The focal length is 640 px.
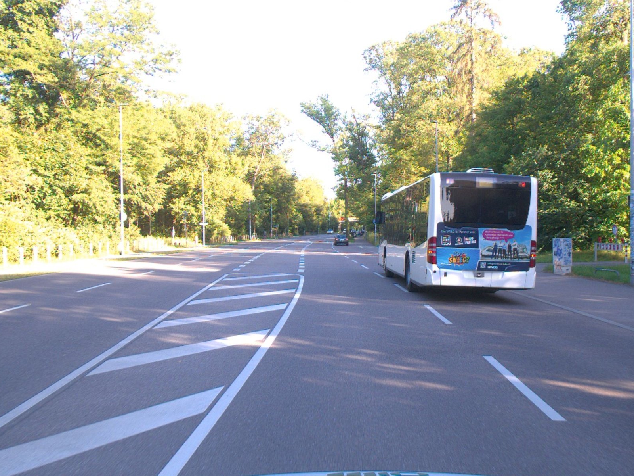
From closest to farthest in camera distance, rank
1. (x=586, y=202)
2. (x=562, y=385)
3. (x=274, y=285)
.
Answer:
(x=562, y=385) → (x=274, y=285) → (x=586, y=202)

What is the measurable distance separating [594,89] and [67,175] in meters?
34.5

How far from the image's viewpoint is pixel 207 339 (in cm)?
917

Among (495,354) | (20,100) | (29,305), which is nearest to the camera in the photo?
(495,354)

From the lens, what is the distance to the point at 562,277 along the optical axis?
23.3m

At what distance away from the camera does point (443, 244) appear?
534 inches

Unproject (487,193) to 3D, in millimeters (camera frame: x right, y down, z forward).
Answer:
(3652, -908, 13505)

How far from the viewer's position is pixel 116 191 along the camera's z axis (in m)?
53.5

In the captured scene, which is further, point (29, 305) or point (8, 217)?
point (8, 217)

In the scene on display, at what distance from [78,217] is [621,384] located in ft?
155

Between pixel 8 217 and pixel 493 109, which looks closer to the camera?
pixel 8 217

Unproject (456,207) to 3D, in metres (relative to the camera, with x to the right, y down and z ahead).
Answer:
(3.00, -0.63, 13.63)

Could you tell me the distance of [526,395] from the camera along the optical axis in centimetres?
619

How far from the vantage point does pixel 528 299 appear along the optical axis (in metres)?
15.4

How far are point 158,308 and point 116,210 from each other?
144 ft

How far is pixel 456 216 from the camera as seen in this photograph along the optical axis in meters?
13.5

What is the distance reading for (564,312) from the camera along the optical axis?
12.9 meters

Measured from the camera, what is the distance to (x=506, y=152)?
53.6 meters

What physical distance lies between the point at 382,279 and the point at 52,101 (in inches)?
1600

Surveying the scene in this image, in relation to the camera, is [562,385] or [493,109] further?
[493,109]

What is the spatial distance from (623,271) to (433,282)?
1323 cm

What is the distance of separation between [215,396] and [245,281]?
1369 cm

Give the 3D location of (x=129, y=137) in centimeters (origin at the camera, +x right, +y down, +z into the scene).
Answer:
(-1461, -753, 5068)
